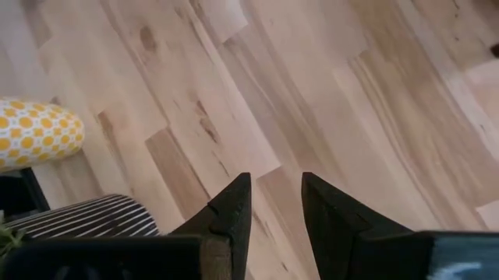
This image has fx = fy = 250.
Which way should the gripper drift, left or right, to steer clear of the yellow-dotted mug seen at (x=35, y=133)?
Right.
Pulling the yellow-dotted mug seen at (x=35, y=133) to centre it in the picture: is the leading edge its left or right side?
Right.
